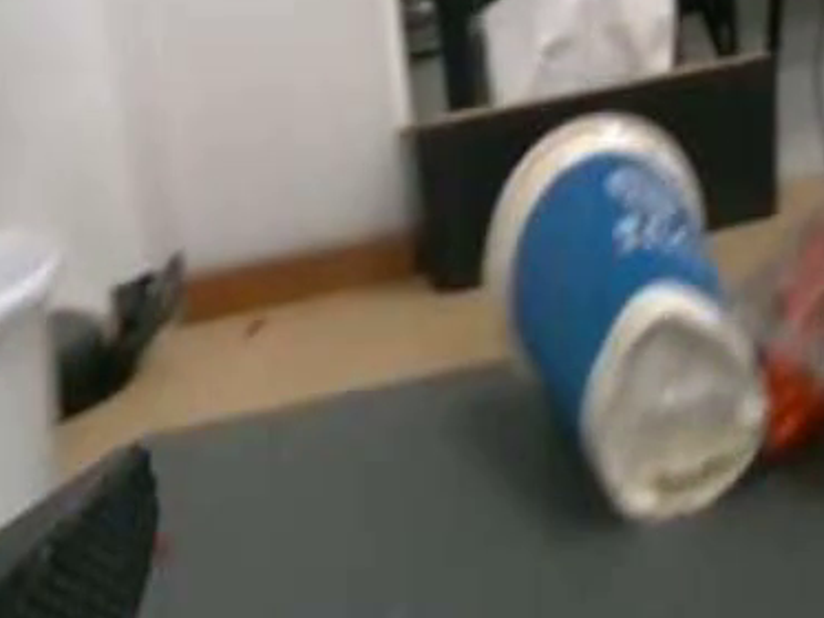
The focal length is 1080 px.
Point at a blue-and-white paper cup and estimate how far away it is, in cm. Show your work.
Pixel: (597, 268)
Opposite edges: (521, 352), (718, 287)
Apparent size = √((718 - 521)² + (352 - 287)²) = 207 px
Real size ≈ 7.3 cm
Distance from the camera = focal length · real size / apparent size = 1080 · 7.3 / 207 = 38.1 cm
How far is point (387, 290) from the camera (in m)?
0.667
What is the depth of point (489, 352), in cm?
52.9
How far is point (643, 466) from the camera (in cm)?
33.6
